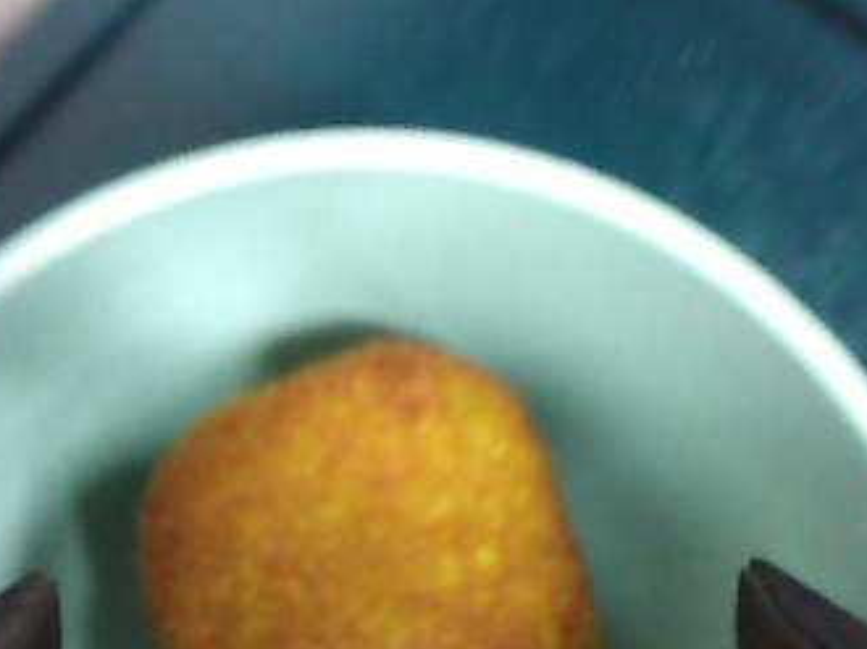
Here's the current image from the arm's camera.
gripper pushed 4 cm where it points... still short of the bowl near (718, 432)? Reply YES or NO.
NO
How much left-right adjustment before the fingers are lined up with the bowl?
Maybe 3.8 cm right.
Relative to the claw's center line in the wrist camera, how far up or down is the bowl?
Shift 0.6 cm up to line up.
